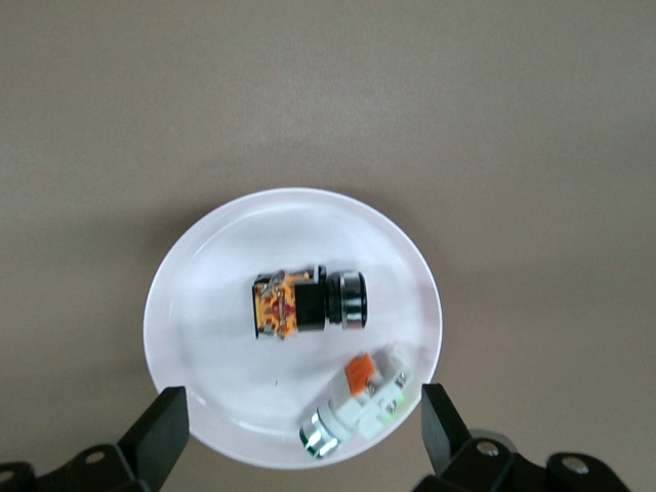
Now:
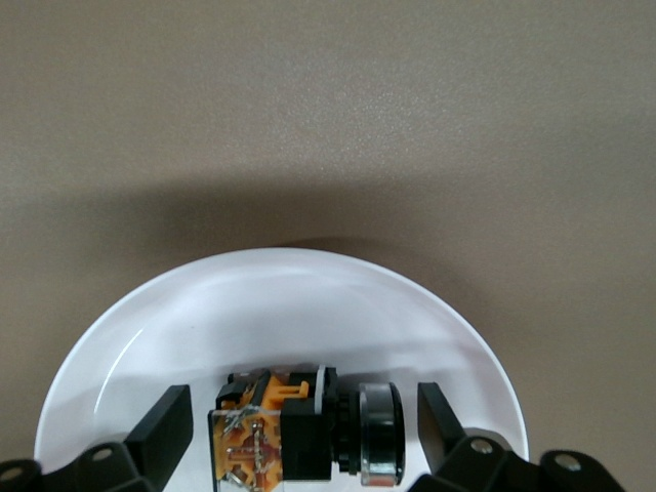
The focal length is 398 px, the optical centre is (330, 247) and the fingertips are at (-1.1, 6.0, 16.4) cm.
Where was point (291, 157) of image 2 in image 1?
[293, 137]
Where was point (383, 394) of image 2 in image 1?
[354, 277]
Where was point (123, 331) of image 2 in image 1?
[194, 247]
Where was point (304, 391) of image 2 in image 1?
[306, 277]
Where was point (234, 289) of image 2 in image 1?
[261, 218]
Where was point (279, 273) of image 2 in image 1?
[289, 207]
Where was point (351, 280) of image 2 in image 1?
[333, 210]
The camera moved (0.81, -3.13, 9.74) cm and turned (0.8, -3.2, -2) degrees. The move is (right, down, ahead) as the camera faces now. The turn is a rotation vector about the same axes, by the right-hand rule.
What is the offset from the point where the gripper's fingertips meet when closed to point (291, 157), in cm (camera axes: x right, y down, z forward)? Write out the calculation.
In image 1: (293, 137)
Lens distortion: small
Corrected for the turn = (293, 137) rotated by (-0.8, 3.2, 2) degrees = (319, 142)
Disparity in x = 319 - 291 = 28 px
Pixels from centre = 319 - 330 = -11 px
Depth = (focal length * move right - pixels from centre * move ahead) / disparity = (398 * 0.81 - (-11) * 9.74) / 28 = (322.38 - (-107.14)) / 28 = 429.52 / 28 = 15.3 cm
Right of the camera = (x - centre x) * depth / focal length = (291 - 330) * 15.3 / 398 = -1.5 cm
Down from the camera = (y - centre y) * depth / focal length = (157 - 247) * 15.3 / 398 = -3.5 cm
From the fingertips = (right, down, depth) - fingertips = (-1.5, -3.5, 15.3) - (-1.1, 6.0, 16.4) = (-0.4, -9.5, -1.1) cm
Between the fingers? no
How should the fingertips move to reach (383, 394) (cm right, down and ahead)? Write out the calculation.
In image 1: (354, 277)
Lens distortion: small
Corrected for the turn = (354, 277) rotated by (-0.8, 3.2, 2) degrees = (375, 284)
Disparity in y = 284 - 394 = -110 px
Pixels from centre = 284 - 247 = 37 px
Depth = (focal length * move down - pixels from centre * move ahead) / disparity = (398 * (-3.13) - 37 * 9.74) / (-110) = (-1245.74 - 360.38) / (-110) = -1606.12 / (-110) = 14.6 cm
Right of the camera = (x - centre x) * depth / focal length = (383 - 330) * 14.6 / 398 = 1.9 cm
Down from the camera = (y - centre y) * depth / focal length = (394 - 247) * 14.6 / 398 = 5.4 cm
From the fingertips = (right, down, depth) - fingertips = (1.9, 5.4, 14.6) - (-1.1, 6.0, 16.4) = (3.0, -0.6, -1.8) cm
Between the fingers? maybe
